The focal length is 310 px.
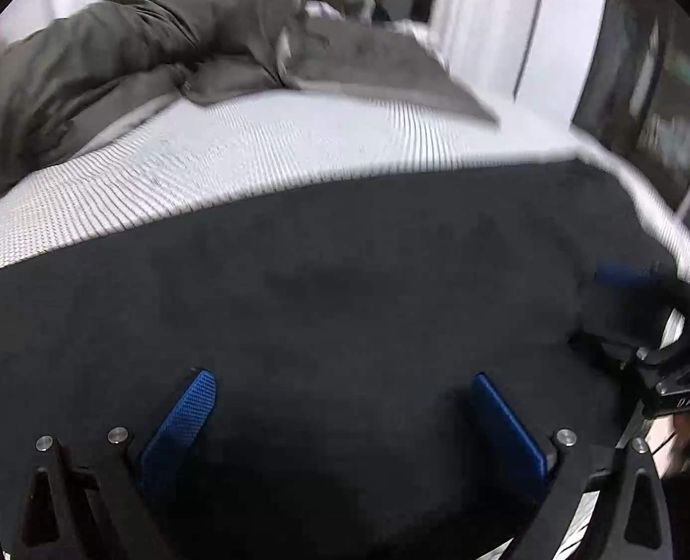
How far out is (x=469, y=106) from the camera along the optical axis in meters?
0.528

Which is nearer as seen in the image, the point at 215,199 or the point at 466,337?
the point at 466,337

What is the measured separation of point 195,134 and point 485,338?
0.426 meters

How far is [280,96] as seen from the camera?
50.3 cm

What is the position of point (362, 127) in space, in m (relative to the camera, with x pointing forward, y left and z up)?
(0.413, -0.026, 0.221)

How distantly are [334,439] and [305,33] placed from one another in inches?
30.38

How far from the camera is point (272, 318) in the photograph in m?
0.157

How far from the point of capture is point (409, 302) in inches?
6.70

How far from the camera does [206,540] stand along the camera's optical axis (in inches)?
3.22

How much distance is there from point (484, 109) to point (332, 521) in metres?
0.706

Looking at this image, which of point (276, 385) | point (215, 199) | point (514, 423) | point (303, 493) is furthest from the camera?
point (215, 199)

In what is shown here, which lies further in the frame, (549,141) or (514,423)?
(549,141)

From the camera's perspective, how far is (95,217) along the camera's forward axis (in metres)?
0.229

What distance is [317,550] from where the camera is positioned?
8.6cm

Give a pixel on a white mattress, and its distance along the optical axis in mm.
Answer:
(261, 154), 327 mm

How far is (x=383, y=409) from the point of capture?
5.14 inches

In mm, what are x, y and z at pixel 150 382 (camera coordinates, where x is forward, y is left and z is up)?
(121, 93, -48)

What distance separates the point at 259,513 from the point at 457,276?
168 mm
